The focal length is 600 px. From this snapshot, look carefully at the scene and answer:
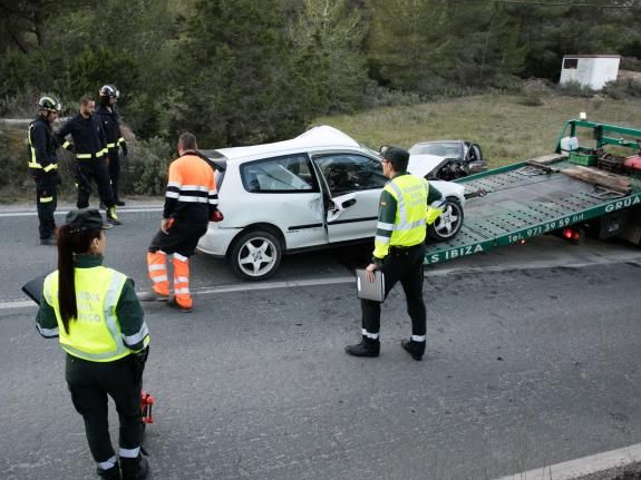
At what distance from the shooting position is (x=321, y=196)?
285 inches

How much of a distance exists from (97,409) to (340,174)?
15.5 feet

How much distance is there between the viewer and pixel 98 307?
3.04m

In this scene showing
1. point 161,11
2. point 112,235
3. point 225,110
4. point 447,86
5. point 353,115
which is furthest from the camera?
point 447,86

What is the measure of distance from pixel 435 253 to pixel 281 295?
1948 mm

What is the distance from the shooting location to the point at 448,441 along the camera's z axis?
14.6ft

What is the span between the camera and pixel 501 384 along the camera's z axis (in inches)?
209

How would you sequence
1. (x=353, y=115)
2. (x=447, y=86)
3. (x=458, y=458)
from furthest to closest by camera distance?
(x=447, y=86) → (x=353, y=115) → (x=458, y=458)

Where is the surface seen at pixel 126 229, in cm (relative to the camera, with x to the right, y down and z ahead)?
(-291, -15, 872)

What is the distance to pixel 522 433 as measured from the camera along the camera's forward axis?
4.64 m

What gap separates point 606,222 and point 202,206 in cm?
588

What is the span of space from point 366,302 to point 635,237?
559cm

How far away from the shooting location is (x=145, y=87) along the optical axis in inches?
583

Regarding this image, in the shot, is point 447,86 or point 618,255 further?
point 447,86

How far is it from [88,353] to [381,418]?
2.38 metres

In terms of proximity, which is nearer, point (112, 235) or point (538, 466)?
point (538, 466)

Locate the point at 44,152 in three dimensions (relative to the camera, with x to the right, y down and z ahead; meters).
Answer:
(-3.60, -1.15, 7.45)

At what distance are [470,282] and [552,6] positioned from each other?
1953 inches

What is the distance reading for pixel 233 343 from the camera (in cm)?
557

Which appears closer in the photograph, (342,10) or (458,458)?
(458,458)

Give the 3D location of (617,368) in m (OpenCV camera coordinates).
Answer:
(2.67, 1.16, 5.76)

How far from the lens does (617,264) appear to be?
342 inches

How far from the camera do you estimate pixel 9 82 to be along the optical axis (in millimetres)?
14547
